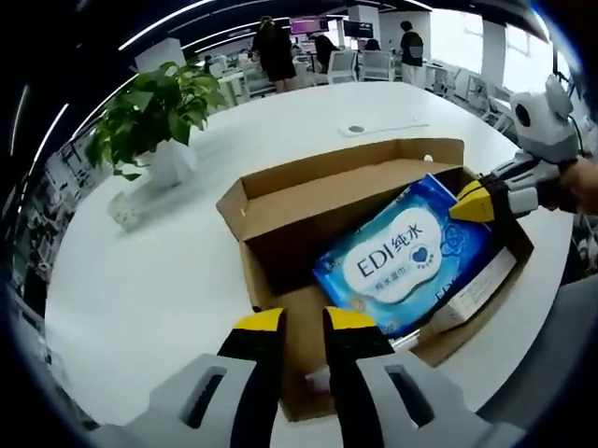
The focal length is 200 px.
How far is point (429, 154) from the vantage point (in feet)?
0.864

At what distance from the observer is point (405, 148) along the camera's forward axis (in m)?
0.317

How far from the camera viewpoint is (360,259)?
0.191m

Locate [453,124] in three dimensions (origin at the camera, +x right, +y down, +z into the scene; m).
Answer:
(0.502, -0.334, 0.471)

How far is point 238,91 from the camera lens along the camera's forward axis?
2.570m

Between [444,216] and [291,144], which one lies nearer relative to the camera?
[444,216]

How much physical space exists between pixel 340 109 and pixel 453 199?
1.769 ft

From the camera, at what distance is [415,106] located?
1.871ft

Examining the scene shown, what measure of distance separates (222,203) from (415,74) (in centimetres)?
410.3

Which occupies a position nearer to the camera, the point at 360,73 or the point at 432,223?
the point at 432,223

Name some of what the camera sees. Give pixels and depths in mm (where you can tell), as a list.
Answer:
- white table [141,289]
- brown shoe box [271,247]: 184 mm
- potted plant [154,117]: 252 mm
- white carton [476,289]

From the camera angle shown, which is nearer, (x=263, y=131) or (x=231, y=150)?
(x=231, y=150)

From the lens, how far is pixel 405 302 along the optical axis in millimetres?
161

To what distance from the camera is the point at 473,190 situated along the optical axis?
141 mm

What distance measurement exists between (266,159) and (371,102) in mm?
485

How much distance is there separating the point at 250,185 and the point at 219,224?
0.287 ft

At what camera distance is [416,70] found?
7.796 feet

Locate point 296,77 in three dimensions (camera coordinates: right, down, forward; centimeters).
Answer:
(-13.5, -206.2, 224.6)
